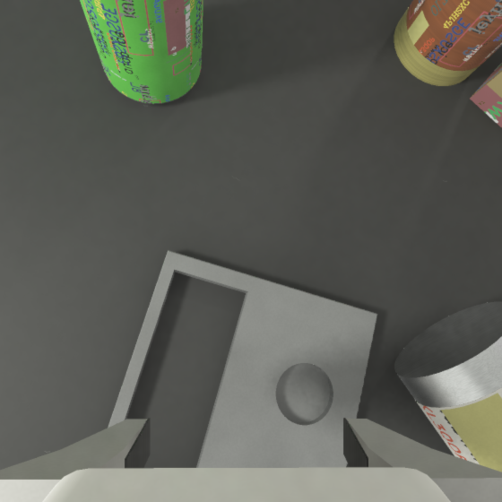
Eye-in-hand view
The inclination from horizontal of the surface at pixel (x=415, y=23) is 90°.
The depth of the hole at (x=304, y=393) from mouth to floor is 0.5 cm.
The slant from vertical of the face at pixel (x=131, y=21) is 0°.
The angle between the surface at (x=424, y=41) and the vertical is 0°.
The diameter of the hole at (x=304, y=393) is 2.8 cm.
